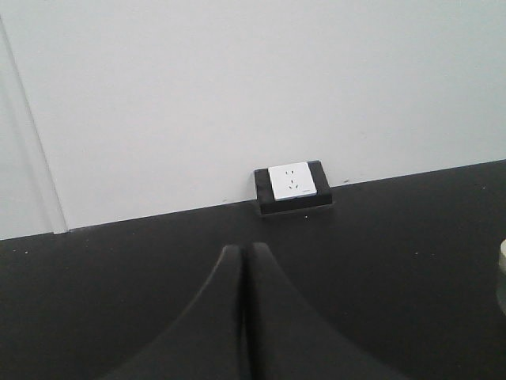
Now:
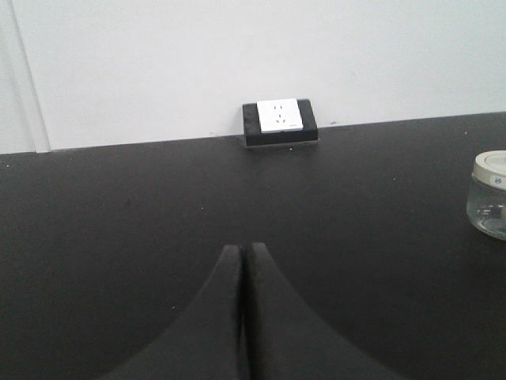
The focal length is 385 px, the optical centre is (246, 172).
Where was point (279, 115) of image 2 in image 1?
[291, 181]
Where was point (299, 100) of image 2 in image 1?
[310, 163]
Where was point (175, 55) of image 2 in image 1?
[184, 129]
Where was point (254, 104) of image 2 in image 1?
[266, 170]
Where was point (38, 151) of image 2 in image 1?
[55, 232]
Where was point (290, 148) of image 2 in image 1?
[305, 216]
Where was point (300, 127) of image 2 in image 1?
[314, 192]
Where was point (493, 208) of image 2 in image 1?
out of view
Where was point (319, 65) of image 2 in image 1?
[326, 127]
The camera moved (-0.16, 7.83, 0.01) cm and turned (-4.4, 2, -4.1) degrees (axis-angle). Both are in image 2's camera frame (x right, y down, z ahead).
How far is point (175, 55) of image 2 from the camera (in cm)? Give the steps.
Same point in image 1: (184, 129)
Lens distortion: small
Without the rotation = (184, 129) rotated by (4.4, -2, 4.1) degrees = (174, 93)
Parallax in y = 93 - 55 = 38 px
Pixels from centre = 93 - 172 = -79 px
Depth = (focal length · move down - pixels from centre · move ahead) / parallax = (385 · 7.83 - (-79) · 0.01) / 38 = (3014.55 - (-0.79)) / 38 = 3015.34 / 38 = 79.4 cm
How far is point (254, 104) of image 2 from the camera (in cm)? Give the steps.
Same point in image 1: (266, 170)
Lens distortion: small
Without the rotation = (266, 170) rotated by (4.4, -2, 4.1) degrees = (254, 141)
Parallax in y = 141 - 104 = 37 px
Pixels from centre = 141 - 172 = -31 px
Depth = (focal length · move down - pixels from centre · move ahead) / parallax = (385 · 7.83 - (-31) · 0.01) / 37 = (3014.55 - (-0.31)) / 37 = 3014.86 / 37 = 81.5 cm
